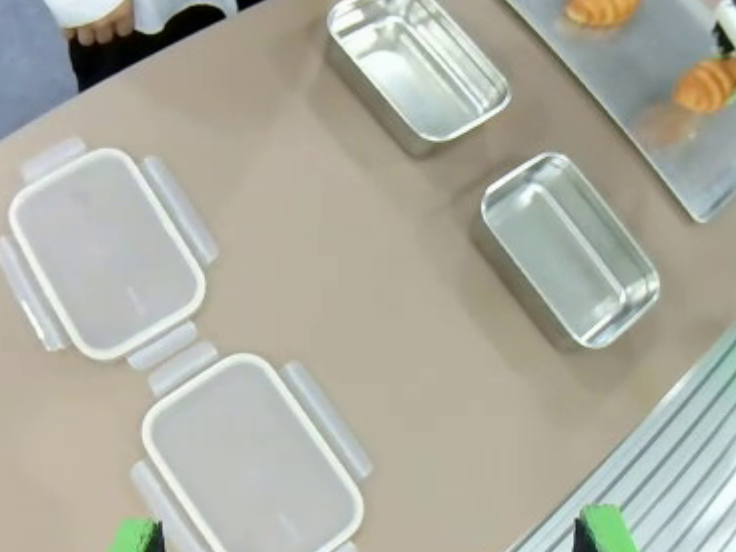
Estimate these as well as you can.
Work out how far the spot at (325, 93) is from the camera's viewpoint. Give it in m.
Maybe 0.738 m.
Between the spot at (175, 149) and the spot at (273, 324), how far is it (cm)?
19.7 cm or so.
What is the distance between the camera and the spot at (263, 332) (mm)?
That's 641 mm.
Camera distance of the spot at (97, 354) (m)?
The depth is 0.594 m.
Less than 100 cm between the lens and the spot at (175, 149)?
yes
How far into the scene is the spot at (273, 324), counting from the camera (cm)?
Roughly 64.4 cm.
